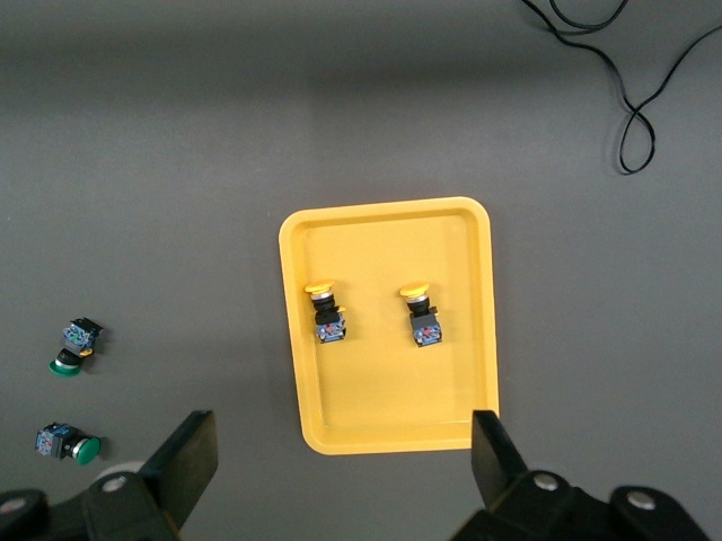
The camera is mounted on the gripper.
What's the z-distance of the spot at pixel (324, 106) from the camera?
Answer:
56.0 cm
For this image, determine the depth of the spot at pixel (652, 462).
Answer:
59.8 cm
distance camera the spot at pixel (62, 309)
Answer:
63.0 cm
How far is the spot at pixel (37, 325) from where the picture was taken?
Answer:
63.7 cm
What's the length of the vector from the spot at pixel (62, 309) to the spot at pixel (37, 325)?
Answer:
4.8 cm
